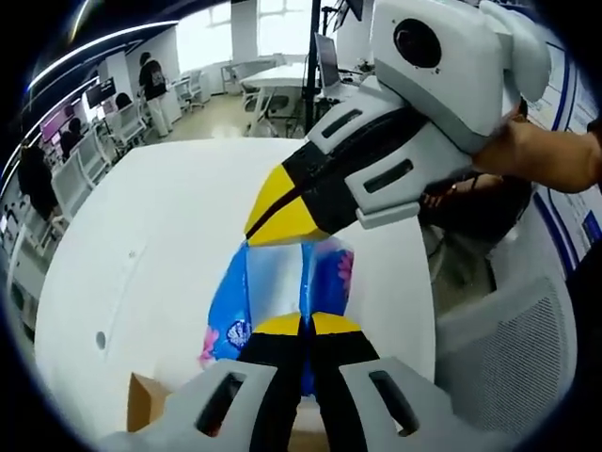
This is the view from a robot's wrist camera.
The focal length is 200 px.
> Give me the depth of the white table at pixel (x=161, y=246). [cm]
32.2 centimetres or so.
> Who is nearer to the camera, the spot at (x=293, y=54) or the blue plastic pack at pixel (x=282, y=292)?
The blue plastic pack at pixel (x=282, y=292) is closer.
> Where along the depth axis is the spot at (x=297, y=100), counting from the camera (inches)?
Close to 80.3 inches.
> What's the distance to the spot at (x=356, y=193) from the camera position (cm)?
Maybe 8.9 centimetres.
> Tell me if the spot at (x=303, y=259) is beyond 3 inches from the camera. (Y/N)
Y
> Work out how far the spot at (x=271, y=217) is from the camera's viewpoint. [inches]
About 4.1 inches.
